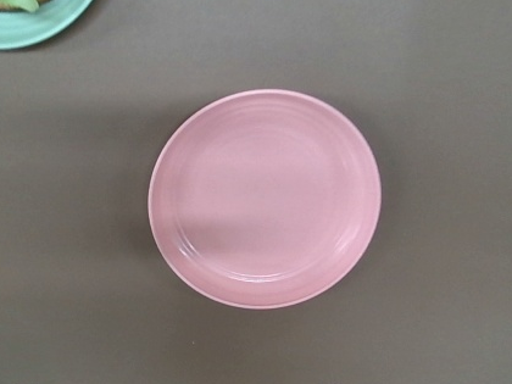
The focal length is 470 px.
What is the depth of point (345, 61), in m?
0.39
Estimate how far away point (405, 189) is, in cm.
42.7
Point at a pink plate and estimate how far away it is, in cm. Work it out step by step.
Location: (263, 189)
Edge pixels: (149, 199), (379, 199)
Apparent size = 379 − 149 = 230 px
Real size ≈ 19.7 cm
Depth = focal length × real size ÷ apparent size = 470 × 19.7 ÷ 230 = 40.3 cm
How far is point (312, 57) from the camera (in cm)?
38.6
